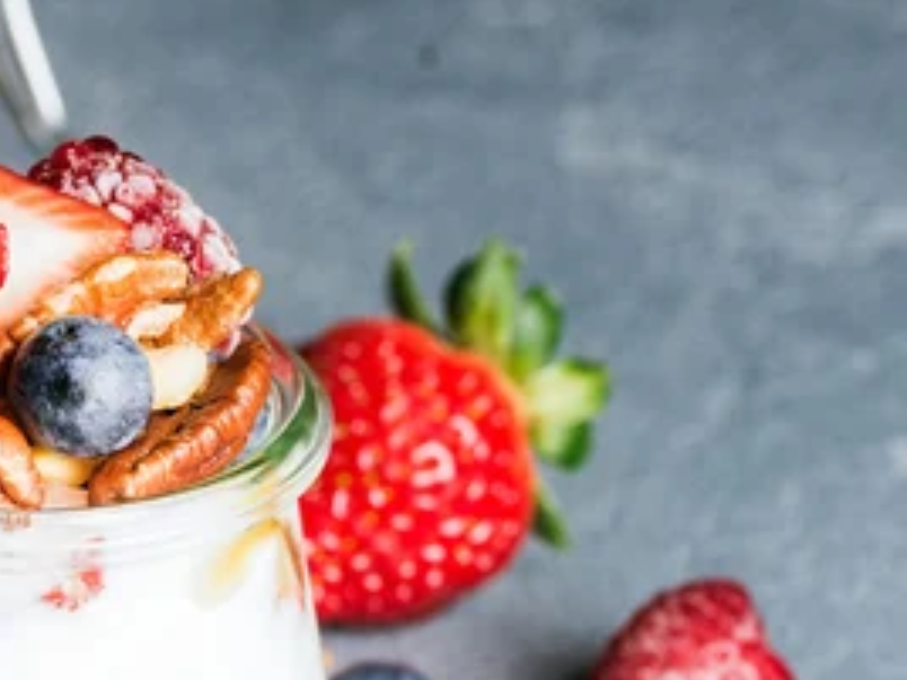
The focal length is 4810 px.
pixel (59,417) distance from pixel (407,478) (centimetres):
16
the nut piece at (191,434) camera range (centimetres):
48
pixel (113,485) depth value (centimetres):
48
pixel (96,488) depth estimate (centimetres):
48
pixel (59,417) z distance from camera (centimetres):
48
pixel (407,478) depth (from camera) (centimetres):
63
